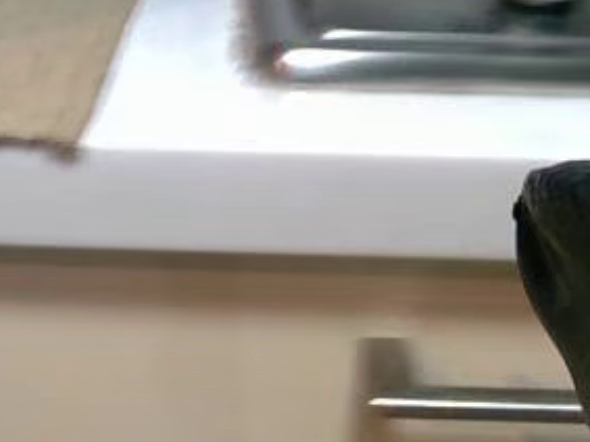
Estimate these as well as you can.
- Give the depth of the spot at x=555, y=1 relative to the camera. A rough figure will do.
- It's roughly 31 centimeters from the lens.
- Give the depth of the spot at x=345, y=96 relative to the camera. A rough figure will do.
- It's roughly 28 centimeters from the lens.
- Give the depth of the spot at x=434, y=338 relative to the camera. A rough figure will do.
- It's roughly 29 centimeters from the lens.
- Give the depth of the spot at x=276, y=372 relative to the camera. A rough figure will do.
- It's roughly 30 centimeters from the lens.
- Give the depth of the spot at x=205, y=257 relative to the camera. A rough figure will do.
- It's roughly 27 centimeters from the lens.
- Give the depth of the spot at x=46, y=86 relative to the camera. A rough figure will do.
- It's roughly 27 centimeters from the lens.
